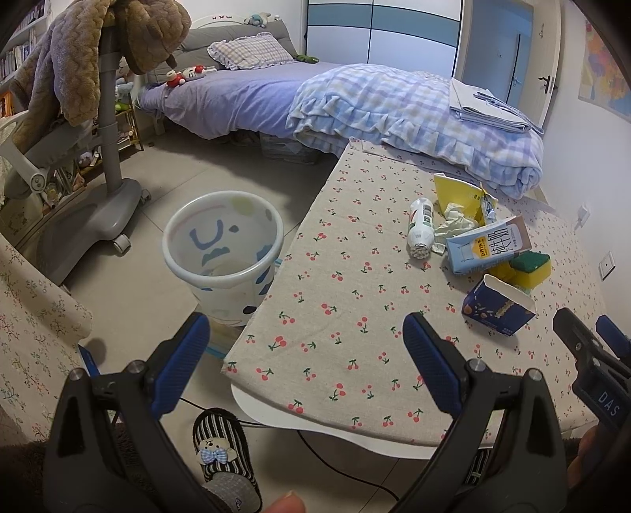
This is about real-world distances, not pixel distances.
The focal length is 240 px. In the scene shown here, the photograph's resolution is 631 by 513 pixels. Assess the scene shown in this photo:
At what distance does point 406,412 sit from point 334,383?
0.255ft

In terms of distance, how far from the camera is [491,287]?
20.9 cm

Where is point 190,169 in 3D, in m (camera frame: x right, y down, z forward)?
(-0.569, -0.388, 1.055)

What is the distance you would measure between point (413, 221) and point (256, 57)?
1.738m

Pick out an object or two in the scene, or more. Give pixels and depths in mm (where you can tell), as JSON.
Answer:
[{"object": "striped slipper", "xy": [221, 454]}, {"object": "white bin", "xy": [224, 257], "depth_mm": 496}]

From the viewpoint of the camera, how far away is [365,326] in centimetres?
24.2

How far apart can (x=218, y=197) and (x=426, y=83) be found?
0.612m

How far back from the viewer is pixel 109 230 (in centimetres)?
63.8

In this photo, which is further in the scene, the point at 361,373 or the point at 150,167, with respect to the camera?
the point at 150,167

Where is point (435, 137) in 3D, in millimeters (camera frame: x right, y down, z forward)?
(290, -248, 444)

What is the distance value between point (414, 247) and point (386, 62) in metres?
2.486

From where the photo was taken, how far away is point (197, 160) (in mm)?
1118

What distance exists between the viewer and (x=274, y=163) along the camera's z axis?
1076mm

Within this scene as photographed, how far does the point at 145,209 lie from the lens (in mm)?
846

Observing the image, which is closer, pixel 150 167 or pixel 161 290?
pixel 161 290

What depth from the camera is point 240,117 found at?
837 mm

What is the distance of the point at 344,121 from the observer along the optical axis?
553 mm

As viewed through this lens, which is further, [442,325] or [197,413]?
[197,413]
